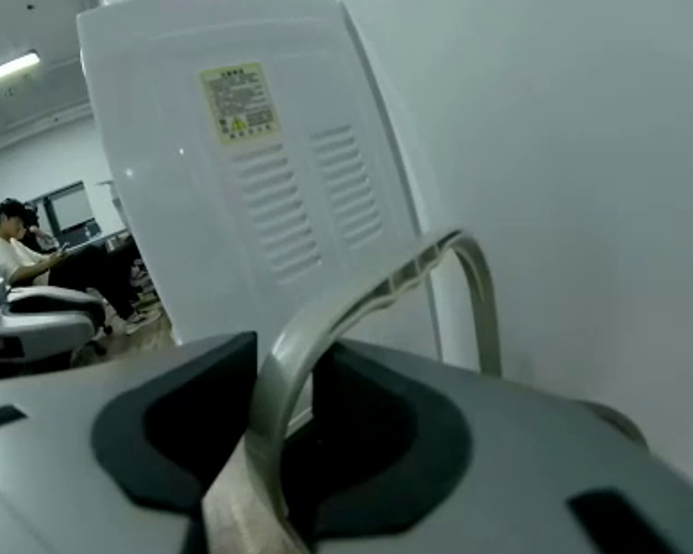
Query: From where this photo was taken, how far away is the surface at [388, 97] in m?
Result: 0.246 meters
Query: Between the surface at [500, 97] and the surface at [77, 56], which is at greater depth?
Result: the surface at [77, 56]
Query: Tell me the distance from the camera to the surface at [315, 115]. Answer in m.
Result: 0.226 meters
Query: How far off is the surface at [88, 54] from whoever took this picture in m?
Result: 0.101 meters
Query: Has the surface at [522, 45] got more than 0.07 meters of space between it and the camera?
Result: yes
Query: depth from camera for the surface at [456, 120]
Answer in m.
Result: 0.209 meters
